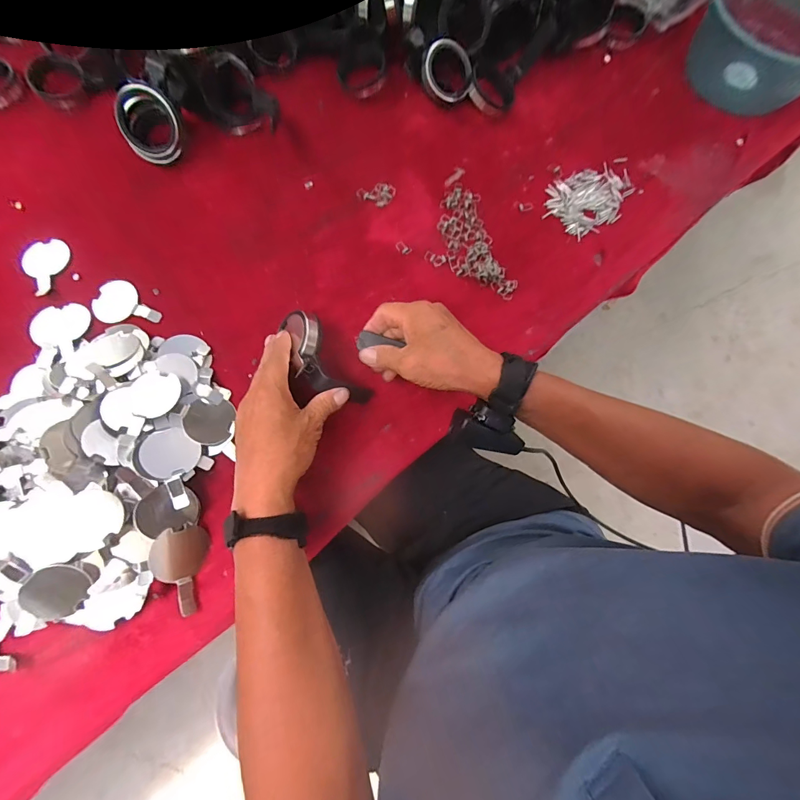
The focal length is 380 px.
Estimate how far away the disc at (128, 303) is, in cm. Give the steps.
Opposite edges: (94, 315), (161, 313)
Real size ≈ 8.3 cm
Size in the image = sqrt((161 - 94)^2 + (315 - 313)^2) = 67 px
Depth = focal length * real size / size in the image = 380 * 8.3 / 67 = 47.1 cm
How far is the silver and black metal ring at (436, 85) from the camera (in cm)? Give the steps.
Opposite edges: (446, 37), (446, 106)
Real size ≈ 9.3 cm
Size in the image = 106 - 37 = 69 px
Depth = focal length * real size / size in the image = 380 * 9.3 / 69 = 51.2 cm
